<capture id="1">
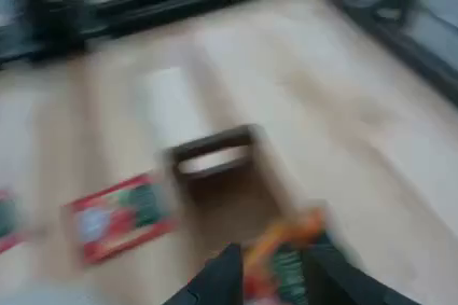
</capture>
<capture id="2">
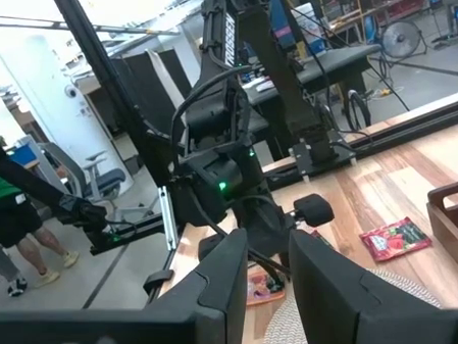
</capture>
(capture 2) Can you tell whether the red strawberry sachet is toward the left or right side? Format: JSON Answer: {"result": "right"}
